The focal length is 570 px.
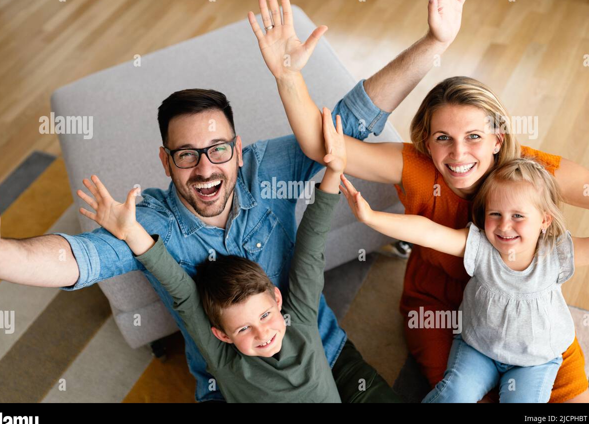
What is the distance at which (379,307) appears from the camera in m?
2.09

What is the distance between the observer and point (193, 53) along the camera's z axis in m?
2.28

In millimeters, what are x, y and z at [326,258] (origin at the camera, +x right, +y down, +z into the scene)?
(114, 163, 2021)

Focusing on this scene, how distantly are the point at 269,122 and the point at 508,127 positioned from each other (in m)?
0.84

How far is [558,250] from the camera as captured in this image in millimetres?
1488

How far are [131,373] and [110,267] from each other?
0.78 m

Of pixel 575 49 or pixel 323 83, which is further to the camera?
pixel 575 49

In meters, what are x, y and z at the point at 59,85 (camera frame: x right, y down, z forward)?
(-1.29, -0.69, 3.14)

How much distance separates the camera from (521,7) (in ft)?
10.3

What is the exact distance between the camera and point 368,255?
225cm

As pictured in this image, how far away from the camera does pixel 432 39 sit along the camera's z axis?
1463 mm

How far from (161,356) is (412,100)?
1654 mm

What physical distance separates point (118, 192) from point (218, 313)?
0.66 metres

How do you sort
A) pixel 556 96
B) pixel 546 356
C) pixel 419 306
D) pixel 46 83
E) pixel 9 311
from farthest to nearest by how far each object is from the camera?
pixel 46 83 → pixel 556 96 → pixel 9 311 → pixel 419 306 → pixel 546 356

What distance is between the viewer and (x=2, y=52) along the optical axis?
133 inches

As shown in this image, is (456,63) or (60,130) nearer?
(60,130)

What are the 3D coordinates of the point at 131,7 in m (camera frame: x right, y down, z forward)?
(-1.02, -1.28, 3.57)

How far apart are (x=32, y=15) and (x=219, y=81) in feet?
6.94

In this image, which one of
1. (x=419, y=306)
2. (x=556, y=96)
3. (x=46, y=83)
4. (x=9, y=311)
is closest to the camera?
(x=419, y=306)

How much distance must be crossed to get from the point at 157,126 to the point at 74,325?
81 cm

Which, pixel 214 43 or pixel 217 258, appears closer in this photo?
pixel 217 258

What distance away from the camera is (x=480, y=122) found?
57.5 inches

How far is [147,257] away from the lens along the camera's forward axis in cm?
136
